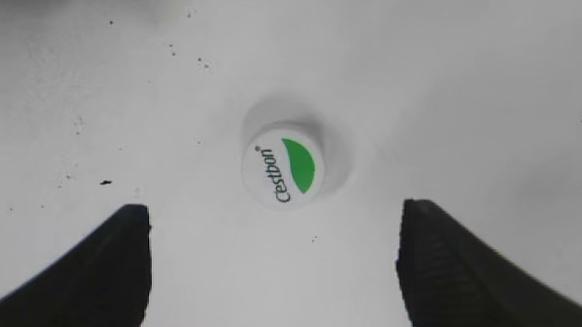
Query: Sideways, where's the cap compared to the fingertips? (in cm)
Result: 0.4 right
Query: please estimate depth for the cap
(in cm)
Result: 17.6
